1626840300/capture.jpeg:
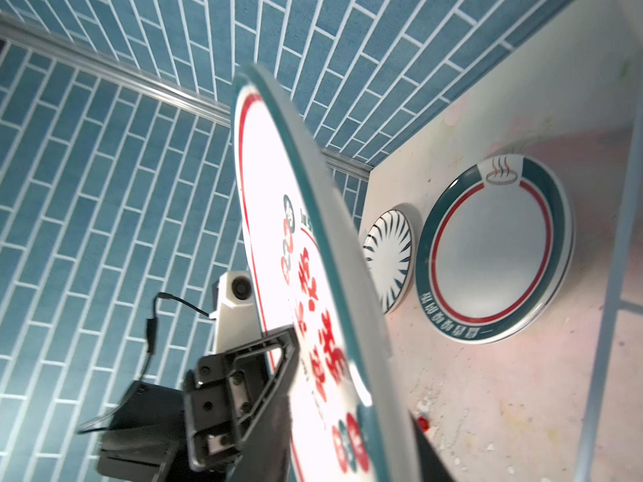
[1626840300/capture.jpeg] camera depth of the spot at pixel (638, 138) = 21.0 cm.
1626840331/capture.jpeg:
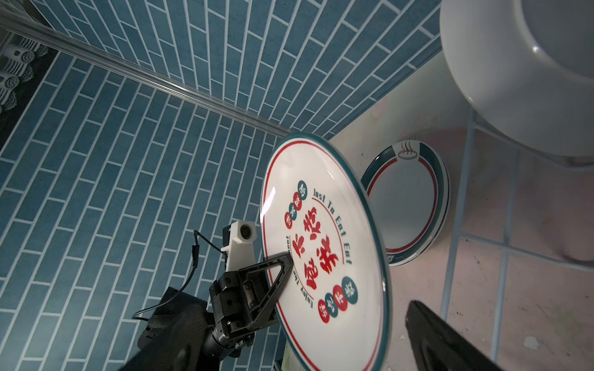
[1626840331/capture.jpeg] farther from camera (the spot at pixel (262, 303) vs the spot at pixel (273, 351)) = The spot at pixel (273, 351).
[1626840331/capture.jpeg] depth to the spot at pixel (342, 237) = 15.5 cm.
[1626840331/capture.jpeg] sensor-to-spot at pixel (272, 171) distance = 23.1 cm.
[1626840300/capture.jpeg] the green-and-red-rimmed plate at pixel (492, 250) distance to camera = 29.6 cm.
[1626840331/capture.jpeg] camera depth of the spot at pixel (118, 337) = 55.7 cm.
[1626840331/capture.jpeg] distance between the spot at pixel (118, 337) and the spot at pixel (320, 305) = 68.5 cm.
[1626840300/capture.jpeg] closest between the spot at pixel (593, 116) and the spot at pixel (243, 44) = The spot at pixel (593, 116).
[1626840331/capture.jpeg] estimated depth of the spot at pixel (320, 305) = 18.6 cm.
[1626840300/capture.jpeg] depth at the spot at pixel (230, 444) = 18.2 cm.
